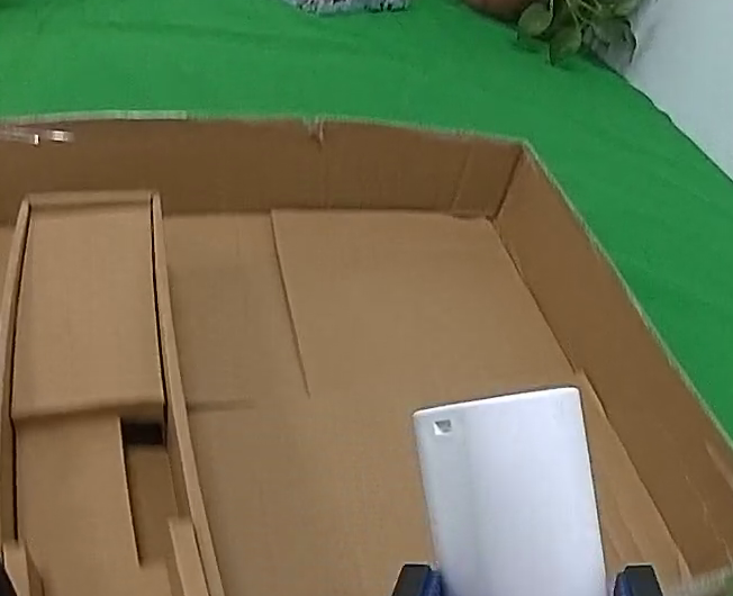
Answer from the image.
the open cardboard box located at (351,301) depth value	42.3 centimetres
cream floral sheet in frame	no
